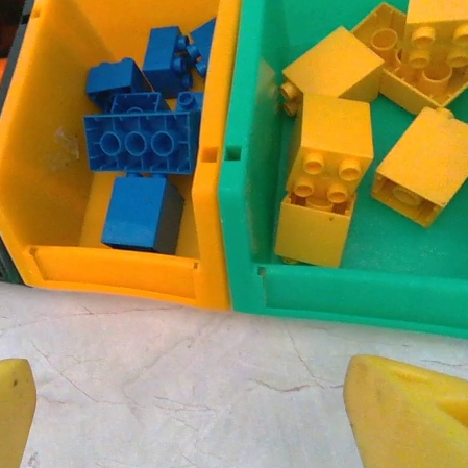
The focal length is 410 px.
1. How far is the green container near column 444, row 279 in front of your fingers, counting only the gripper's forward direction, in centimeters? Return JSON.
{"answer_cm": 6.2}
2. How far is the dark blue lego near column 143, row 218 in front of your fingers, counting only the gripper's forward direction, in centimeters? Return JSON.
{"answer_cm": 12.7}
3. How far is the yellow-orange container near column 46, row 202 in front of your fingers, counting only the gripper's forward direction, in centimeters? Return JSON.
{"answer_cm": 14.4}
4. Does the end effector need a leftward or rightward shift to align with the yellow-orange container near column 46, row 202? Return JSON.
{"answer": "left"}
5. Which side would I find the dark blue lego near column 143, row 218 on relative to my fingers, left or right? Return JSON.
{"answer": "left"}
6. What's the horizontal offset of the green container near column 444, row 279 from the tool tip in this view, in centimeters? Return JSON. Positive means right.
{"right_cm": 9.8}
